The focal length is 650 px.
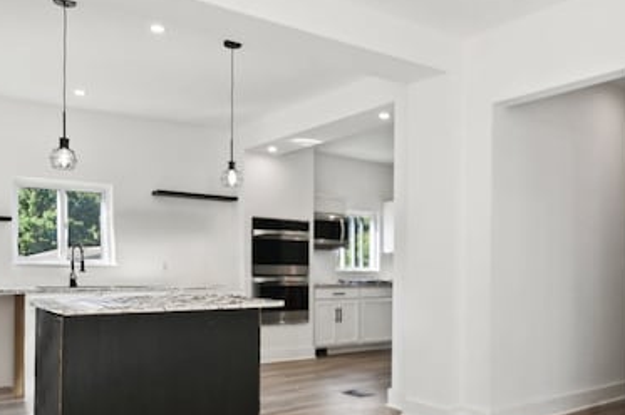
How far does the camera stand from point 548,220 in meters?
4.67

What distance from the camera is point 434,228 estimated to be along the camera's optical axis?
4556mm

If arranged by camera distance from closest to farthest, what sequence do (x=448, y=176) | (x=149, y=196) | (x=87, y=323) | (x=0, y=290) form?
(x=87, y=323) → (x=448, y=176) → (x=0, y=290) → (x=149, y=196)

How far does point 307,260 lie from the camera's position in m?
7.62

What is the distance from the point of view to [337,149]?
8.18 m

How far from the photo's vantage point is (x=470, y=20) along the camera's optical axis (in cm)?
421

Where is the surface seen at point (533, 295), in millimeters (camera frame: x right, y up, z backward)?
(1553, -618, -4514)

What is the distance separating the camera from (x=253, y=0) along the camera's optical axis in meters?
3.53

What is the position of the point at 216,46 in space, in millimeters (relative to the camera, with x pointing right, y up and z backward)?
(-681, 1155, -4695)

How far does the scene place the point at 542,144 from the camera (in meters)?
4.64

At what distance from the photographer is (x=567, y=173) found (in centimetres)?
482

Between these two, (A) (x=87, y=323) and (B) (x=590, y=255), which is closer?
(A) (x=87, y=323)

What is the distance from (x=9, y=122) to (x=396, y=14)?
3892 mm

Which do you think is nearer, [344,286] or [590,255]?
[590,255]

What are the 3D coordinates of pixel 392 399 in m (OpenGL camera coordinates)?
(0.62, -1.47, -4.94)

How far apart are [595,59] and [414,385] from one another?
2.47 m

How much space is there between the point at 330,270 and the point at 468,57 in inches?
176

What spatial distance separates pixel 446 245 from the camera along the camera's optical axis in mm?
4458

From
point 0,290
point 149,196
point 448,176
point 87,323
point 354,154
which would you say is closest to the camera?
point 87,323

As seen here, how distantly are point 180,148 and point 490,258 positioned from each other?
13.1ft

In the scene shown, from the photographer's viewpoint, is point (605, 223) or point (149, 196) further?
point (149, 196)

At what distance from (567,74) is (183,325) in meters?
2.74

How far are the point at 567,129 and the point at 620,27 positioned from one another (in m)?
1.29
